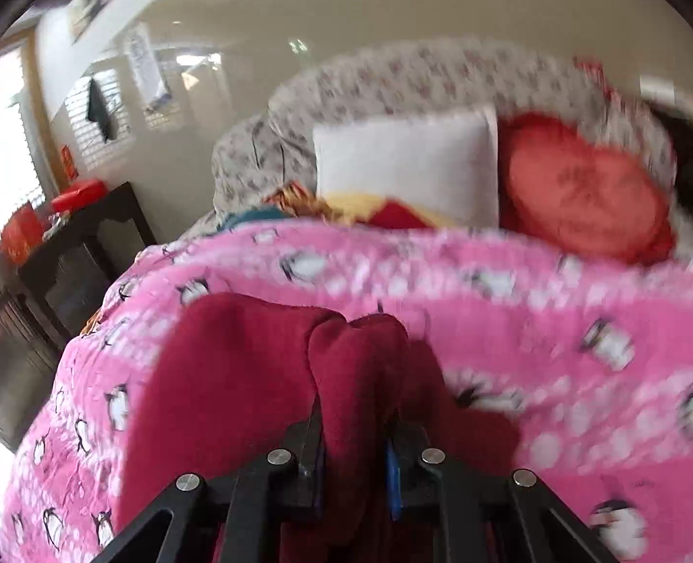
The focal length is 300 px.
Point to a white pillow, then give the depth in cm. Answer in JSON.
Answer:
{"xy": [405, 167], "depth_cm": 53.6}

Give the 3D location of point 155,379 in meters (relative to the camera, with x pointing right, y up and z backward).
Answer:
(-0.111, -0.052, -0.141)

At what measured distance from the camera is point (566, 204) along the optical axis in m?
0.435

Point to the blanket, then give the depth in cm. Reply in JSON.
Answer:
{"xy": [565, 328], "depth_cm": 18.6}

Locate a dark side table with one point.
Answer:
(78, 265)

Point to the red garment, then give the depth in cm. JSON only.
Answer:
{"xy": [346, 366], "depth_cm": 9.4}

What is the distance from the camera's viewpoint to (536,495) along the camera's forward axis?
0.158ft

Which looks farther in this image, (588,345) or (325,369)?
(588,345)

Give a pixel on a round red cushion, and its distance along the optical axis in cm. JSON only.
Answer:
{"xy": [585, 196], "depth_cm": 41.2}

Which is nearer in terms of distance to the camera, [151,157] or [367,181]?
[367,181]

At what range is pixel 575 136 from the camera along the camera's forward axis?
0.473m

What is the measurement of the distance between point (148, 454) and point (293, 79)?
88.2cm

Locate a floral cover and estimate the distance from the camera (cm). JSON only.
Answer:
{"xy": [395, 79], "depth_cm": 58.5}

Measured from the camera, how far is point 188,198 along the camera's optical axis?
4.346ft

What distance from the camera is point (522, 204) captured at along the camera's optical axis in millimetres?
511

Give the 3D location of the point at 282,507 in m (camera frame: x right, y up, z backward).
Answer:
(-0.016, -0.054, -0.056)

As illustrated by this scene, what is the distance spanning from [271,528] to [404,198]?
53.7 centimetres

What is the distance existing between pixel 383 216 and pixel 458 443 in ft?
1.376

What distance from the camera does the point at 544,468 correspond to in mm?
117

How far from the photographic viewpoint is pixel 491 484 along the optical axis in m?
0.059

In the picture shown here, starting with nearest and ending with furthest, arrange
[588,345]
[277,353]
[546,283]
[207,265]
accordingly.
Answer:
[277,353]
[588,345]
[546,283]
[207,265]

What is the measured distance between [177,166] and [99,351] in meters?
1.273

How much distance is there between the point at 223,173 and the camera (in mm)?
810
